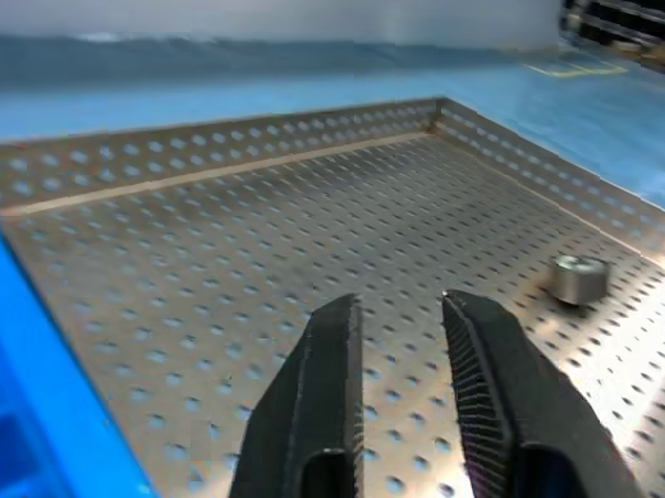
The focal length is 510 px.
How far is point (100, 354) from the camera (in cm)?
20.9
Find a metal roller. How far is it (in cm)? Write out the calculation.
Location: (579, 277)
Endpoints: (550, 277), (607, 283)
Size in pixels = sqrt((607 - 550)**2 + (283 - 277)**2) = 57 px
Actual size ~ 3.5 cm
Distance = focal length * actual size / size in pixels = 510 * 3.5 / 57 = 31.3 cm
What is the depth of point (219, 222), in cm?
30.6
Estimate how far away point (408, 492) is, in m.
0.192
